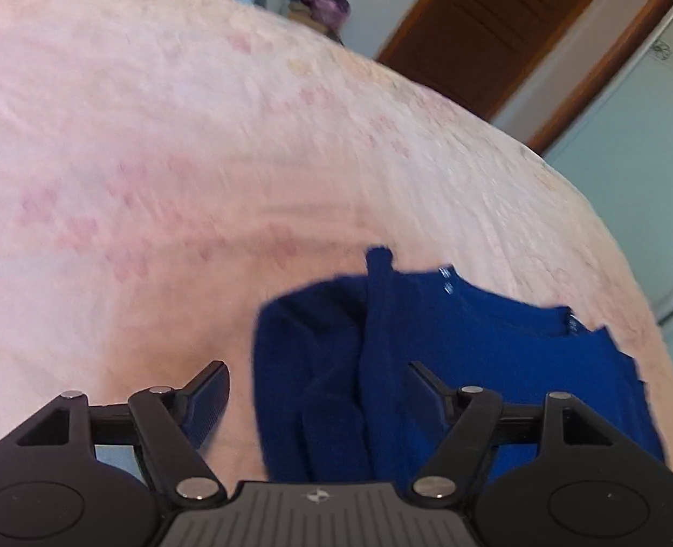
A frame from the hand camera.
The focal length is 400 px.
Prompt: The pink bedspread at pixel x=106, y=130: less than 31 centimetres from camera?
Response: yes

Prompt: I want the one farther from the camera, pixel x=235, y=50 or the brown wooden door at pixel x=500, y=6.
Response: Looks like the brown wooden door at pixel x=500, y=6.

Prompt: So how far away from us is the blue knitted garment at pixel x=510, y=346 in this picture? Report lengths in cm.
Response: Close to 25.2 centimetres.

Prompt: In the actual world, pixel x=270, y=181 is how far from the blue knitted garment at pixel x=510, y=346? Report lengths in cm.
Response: Estimated: 18.9 centimetres.

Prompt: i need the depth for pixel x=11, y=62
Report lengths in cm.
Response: Pixel x=11, y=62 sits about 17.3 centimetres away.

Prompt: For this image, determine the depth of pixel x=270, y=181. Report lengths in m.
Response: 0.241 metres.

